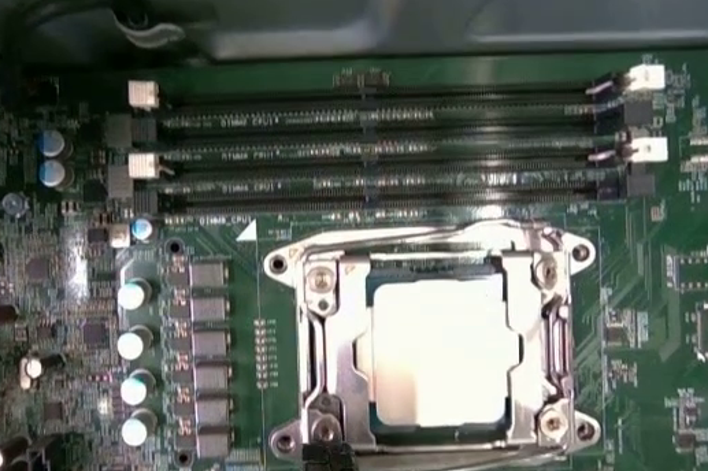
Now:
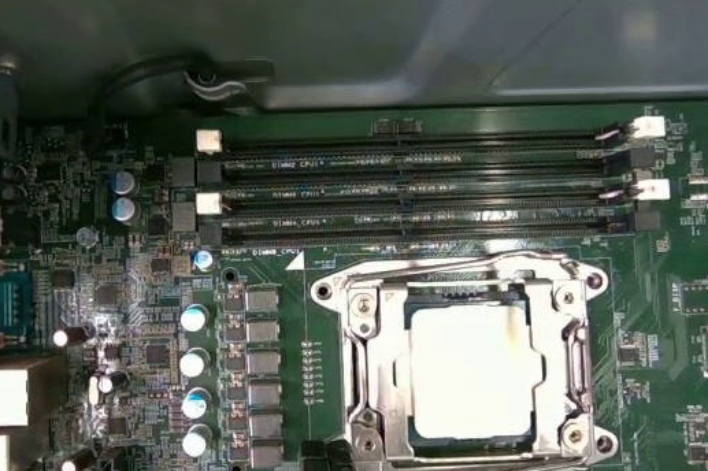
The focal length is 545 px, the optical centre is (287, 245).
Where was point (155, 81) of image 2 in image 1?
[76, 23]
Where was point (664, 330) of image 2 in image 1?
[656, 307]
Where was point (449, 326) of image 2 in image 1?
[416, 303]
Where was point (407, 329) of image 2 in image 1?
[369, 306]
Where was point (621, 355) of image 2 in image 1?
[607, 334]
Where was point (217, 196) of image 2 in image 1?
[152, 157]
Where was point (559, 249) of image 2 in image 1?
[541, 218]
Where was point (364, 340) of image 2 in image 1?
[322, 318]
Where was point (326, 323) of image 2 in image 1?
[281, 300]
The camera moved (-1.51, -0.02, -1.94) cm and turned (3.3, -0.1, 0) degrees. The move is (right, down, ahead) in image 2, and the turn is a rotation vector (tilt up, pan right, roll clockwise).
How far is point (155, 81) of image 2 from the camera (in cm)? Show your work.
Match in image 1: (76, 23)
Lens distortion: small
Corrected for the turn = (76, 23) rotated by (-3.3, 0.1, 0) degrees = (82, 59)
Shift in x = 82 − 155 = -73 px
Pixels from centre = 82 − 287 = -205 px
Depth = (focal length × move right − pixels from centre × move ahead) / shift = (545 × (-1.51) − (-205) × (-1.94)) / (-73) = (-822.95 − 397.7) / (-73) = -1220.65 / (-73) = 16.7 cm
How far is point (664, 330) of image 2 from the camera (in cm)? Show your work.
Match in image 1: (656, 307)
Lens distortion: small
Corrected for the turn = (656, 307) rotated by (-3.3, 0.1, 0) degrees = (660, 339)
Shift in y = 339 − 330 = 9 px, too small to triangulate
Estimated depth ≈ 18.7 cm
